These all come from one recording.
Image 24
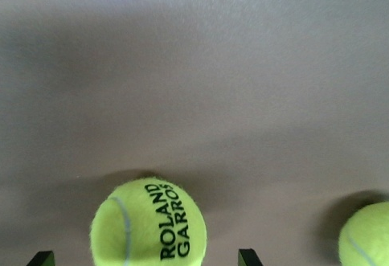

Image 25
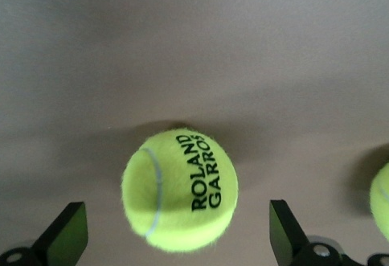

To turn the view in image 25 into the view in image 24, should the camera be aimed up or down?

Up

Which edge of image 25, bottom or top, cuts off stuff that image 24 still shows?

Top

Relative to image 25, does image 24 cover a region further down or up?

Up

